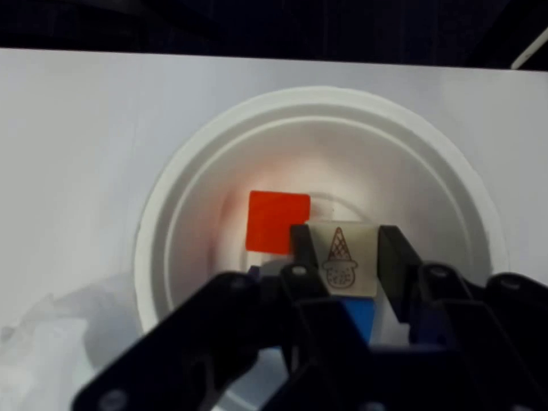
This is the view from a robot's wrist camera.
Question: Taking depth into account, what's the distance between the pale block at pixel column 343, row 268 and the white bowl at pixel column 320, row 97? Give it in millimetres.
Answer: 78

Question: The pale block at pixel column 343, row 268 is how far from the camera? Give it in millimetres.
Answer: 165

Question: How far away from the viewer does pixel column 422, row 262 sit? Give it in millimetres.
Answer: 135

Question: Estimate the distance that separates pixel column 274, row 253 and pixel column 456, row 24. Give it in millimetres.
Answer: 1067

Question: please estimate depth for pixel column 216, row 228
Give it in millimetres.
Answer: 216

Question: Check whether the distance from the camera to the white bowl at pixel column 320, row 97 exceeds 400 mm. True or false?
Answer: false

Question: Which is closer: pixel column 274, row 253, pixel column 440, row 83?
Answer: pixel column 274, row 253

